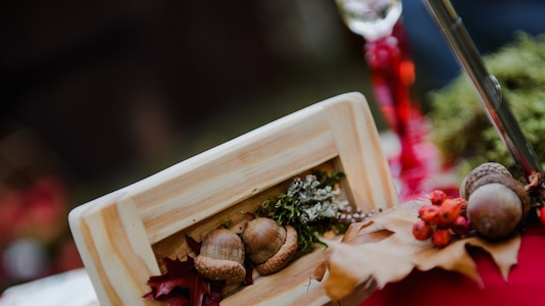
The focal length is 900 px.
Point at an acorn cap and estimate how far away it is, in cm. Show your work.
Position in the image: (508, 184)
Endpoints: (482, 176), (530, 200)
Size in the image = sqrt((530 - 482)**2 + (200 - 176)**2) = 54 px
True size ~ 2.0 cm
Distance = focal length * true size / size in the image = 900 * 2.0 / 54 = 33.3 cm
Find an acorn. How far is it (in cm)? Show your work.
Position in the image: (494, 200)
Endpoints: (481, 164), (507, 236)
Size in the image = sqrt((507 - 481)**2 + (236 - 164)**2) = 77 px
True size ~ 2.8 cm
Distance = focal length * true size / size in the image = 900 * 2.8 / 77 = 32.7 cm
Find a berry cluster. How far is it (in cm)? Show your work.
Position in the image: (442, 219)
Endpoints: (417, 239), (465, 200)
Size in the image = sqrt((465 - 417)**2 + (239 - 200)**2) = 62 px
True size ~ 2.3 cm
Distance = focal length * true size / size in the image = 900 * 2.3 / 62 = 33.4 cm
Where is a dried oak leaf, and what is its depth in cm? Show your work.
Position in the image: (402, 252)
Endpoints: (329, 256), (518, 246)
Size in the image = sqrt((518 - 329)**2 + (256 - 246)**2) = 189 px
True size ~ 6.9 cm
Distance = focal length * true size / size in the image = 900 * 6.9 / 189 = 32.9 cm
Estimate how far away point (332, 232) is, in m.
0.390
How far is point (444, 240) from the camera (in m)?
0.331
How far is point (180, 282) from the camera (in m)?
0.352
